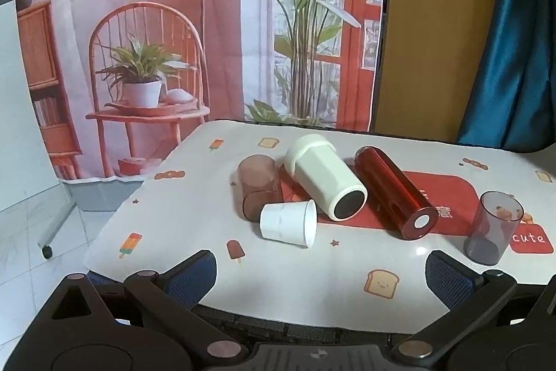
Query: In a horizontally mirrored copy of this shot, the dark translucent cup near <493, 227> sits on which side of the small white cup near <289, 222>, left or right?
Result: left
Query: For the shiny red cup near <395, 199> to have a smaller x coordinate than the small white cup near <289, 222>, which way must the x-axis increase across the image: left or right?
Result: left
Query: Turn this picture upside down. Is the brown translucent cup near <260, 187> then on the right or left of the dark translucent cup near <493, 227>?
Result: right
Query: If the image were rotated 180 degrees in its own plane, which side of the brown translucent cup near <260, 187> would the shiny red cup near <395, 199> be on, left or right?
Result: left
